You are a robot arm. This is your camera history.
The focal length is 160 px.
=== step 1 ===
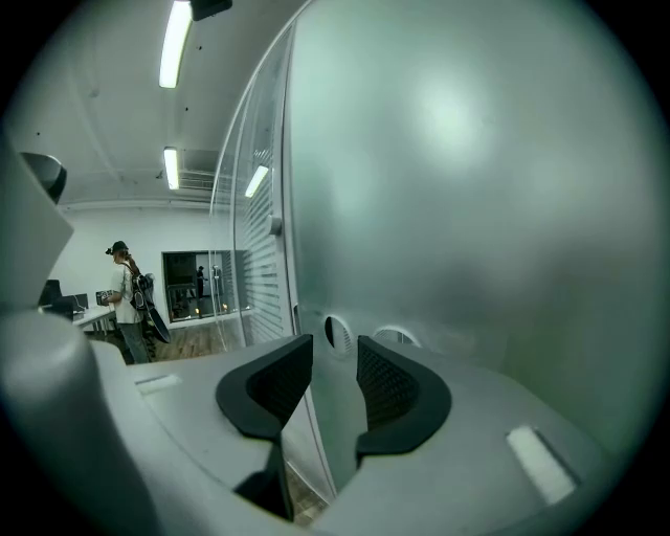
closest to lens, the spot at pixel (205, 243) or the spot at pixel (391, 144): The spot at pixel (391, 144).
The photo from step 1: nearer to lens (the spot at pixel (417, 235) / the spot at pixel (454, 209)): The spot at pixel (454, 209).
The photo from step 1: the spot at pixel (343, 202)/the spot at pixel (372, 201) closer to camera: The spot at pixel (372, 201).
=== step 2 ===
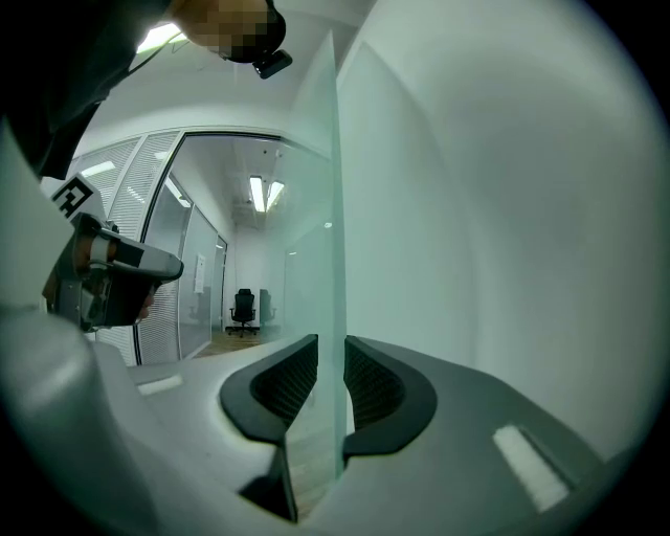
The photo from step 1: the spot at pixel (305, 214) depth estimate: 21 centimetres.
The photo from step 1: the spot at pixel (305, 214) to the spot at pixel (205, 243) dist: 398 centimetres.
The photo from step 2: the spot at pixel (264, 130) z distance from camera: 99 centimetres.
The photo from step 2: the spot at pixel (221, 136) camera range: 87 centimetres.
